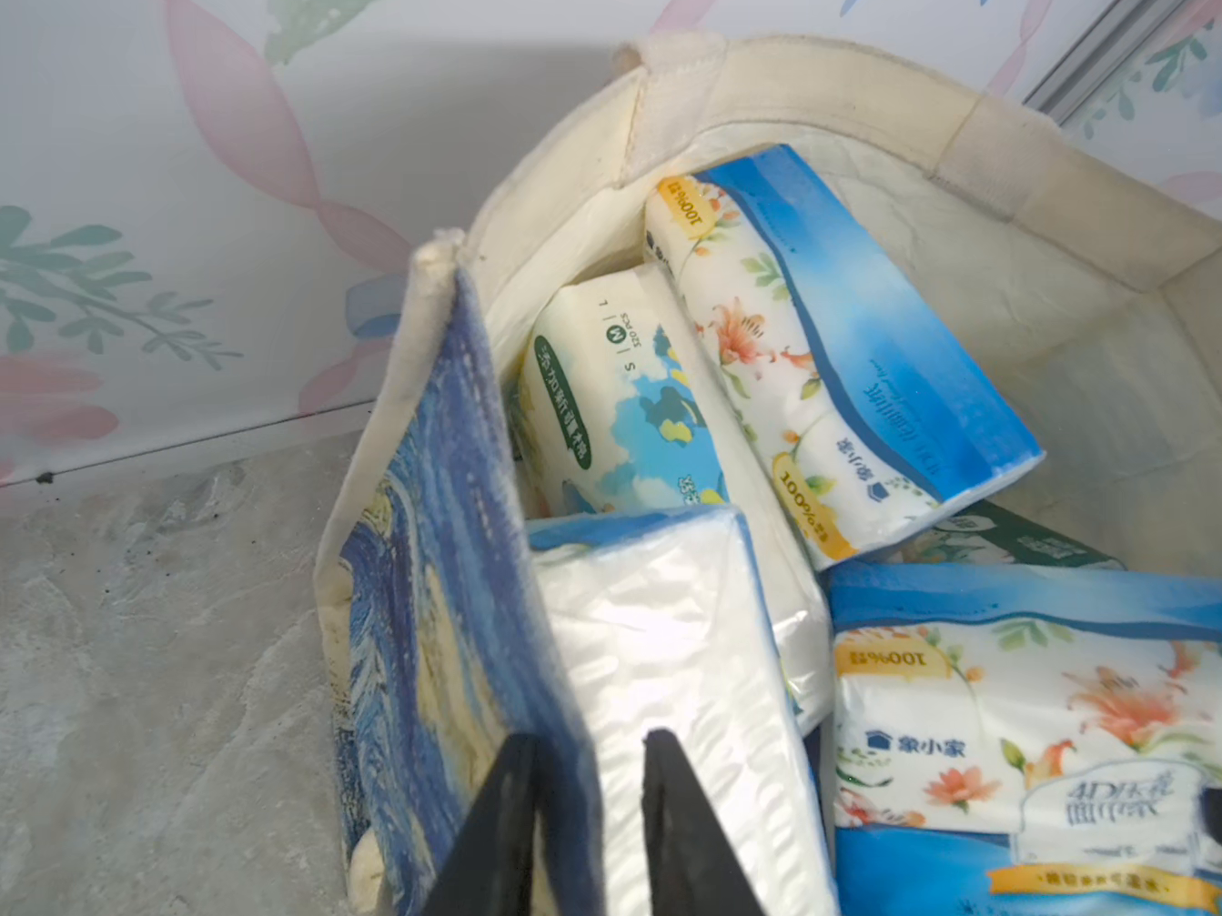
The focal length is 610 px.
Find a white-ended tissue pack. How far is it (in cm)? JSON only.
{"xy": [880, 426], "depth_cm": 17.7}
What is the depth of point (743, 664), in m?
0.121
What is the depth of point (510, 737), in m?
0.091
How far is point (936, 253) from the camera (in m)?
0.272
